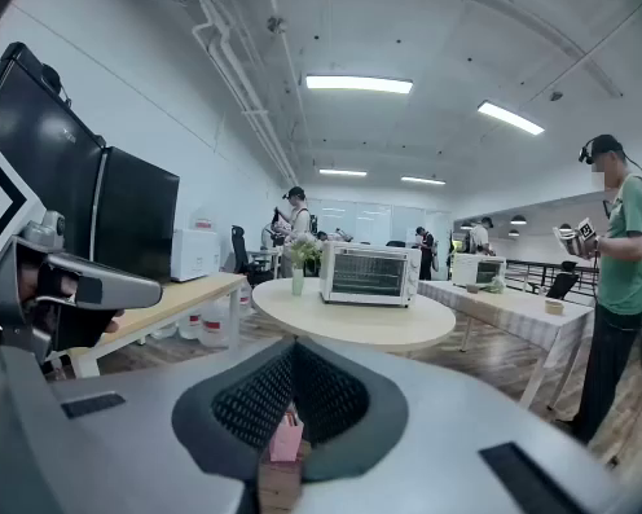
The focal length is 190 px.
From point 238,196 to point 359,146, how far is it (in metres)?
3.878

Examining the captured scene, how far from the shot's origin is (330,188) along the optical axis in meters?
5.892

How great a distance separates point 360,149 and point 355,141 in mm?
281

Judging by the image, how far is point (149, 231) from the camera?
598mm

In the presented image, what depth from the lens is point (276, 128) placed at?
369.9 centimetres

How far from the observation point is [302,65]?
87.80 inches

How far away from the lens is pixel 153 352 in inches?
51.49

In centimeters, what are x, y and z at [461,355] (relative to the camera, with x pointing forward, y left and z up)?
(189.3, -159.2, -111.7)

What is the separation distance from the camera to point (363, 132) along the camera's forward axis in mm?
4528

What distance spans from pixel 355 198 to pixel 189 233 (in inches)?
220.47

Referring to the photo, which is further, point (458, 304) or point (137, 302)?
point (458, 304)

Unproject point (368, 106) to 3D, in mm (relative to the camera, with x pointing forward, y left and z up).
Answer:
(3460, -1091, 3143)

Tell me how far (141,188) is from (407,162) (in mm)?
6675

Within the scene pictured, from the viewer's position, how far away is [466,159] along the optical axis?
4.914 meters

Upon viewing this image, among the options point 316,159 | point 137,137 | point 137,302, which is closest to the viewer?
point 137,302

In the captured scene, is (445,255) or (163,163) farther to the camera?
(445,255)

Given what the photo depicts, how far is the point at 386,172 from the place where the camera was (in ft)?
19.162

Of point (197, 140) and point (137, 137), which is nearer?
point (137, 137)

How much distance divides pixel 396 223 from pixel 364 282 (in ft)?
18.488

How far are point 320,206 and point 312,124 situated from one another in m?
2.388

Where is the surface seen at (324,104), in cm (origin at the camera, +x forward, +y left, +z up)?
(347.2, -15.1, 323.8)

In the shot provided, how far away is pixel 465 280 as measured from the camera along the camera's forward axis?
57.89 inches

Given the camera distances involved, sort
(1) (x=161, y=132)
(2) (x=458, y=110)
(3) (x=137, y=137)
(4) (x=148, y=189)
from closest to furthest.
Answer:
(4) (x=148, y=189), (3) (x=137, y=137), (1) (x=161, y=132), (2) (x=458, y=110)
